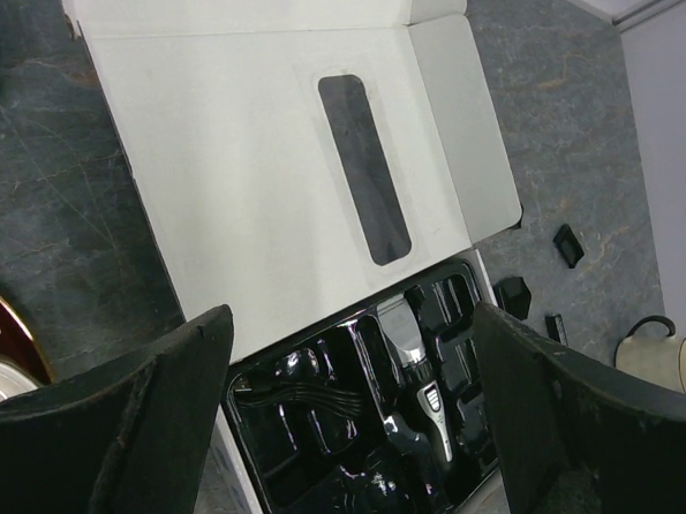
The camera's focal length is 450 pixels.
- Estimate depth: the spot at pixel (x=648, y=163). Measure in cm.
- 78.8 cm
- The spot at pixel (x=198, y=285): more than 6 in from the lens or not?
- yep
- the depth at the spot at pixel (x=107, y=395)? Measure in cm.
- 7.8 cm
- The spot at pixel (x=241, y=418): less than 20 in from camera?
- yep
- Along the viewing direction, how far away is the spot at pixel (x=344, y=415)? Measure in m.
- 0.343 m
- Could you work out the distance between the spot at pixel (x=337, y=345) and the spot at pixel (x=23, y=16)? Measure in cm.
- 31.0 cm
